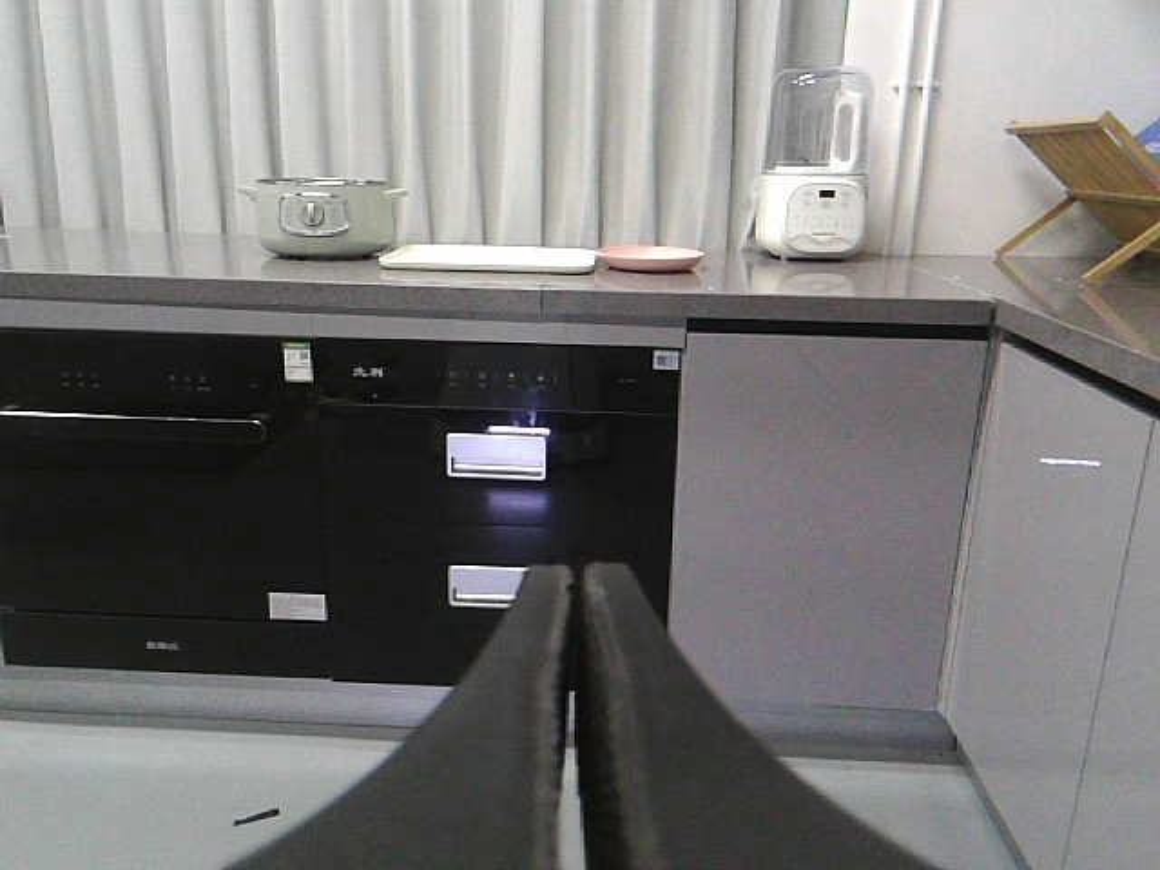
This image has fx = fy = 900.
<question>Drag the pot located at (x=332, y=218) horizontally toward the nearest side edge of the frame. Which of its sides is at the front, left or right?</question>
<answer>Left</answer>
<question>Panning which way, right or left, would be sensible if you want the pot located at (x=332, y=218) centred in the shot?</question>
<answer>Left</answer>
